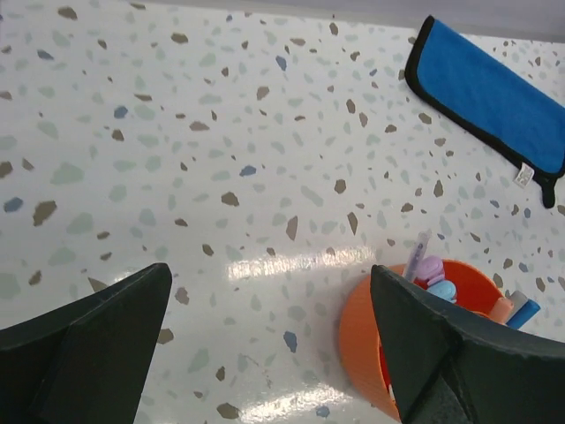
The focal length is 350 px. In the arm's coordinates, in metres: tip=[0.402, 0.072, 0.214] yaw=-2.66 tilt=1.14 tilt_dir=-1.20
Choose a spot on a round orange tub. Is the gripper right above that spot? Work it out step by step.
Round orange tub: pixel (364, 362)
Going straight down, the gripper lands at: (225, 296)
Error right in the image ~ 0.109 m
Error up in the image ~ -0.056 m
Image right, in the arm's axes = (cos(yaw), sin(yaw)) = (cos(-2.66), sin(-2.66)) = (-0.886, -0.463)
Image up, in the arm's axes = (-sin(yaw), cos(yaw)) = (0.463, -0.886)
Move = error right * image right + error up * image up = 0.109 * (-0.886, -0.463) + (-0.056) * (0.463, -0.886) = (-0.123, -0.001) m
New position = tip + move = (0.402, 0.072) + (-0.123, -0.001) = (0.279, 0.071) m
Distance to move = sqrt((-0.123)**2 + (-0.001)**2) = 0.123 m
Lined up (within 0.02 m)? 0.123 >= 0.02, so no
